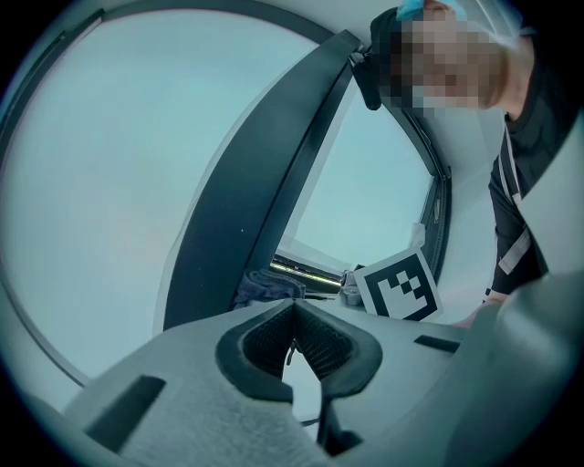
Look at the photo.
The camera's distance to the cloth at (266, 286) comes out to 159 mm.
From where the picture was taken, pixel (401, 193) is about 539 mm away.
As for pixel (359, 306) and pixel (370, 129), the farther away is pixel (370, 129).
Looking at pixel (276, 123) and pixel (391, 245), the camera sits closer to pixel (276, 123).
